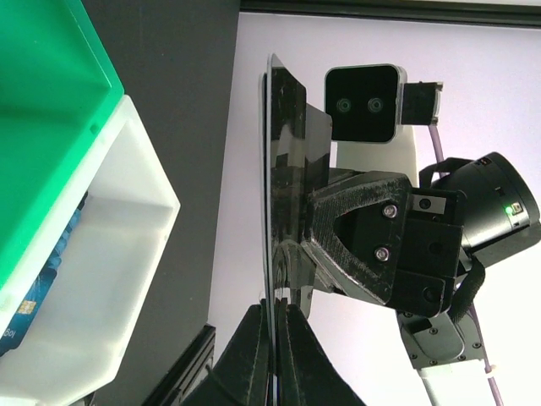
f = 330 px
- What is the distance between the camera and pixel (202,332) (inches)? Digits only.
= 28.6
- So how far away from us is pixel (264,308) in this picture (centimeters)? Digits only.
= 8.4
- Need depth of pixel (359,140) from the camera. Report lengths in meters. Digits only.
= 0.192
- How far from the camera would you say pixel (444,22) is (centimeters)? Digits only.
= 66.2
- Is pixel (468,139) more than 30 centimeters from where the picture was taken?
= Yes
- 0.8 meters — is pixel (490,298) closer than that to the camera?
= Yes
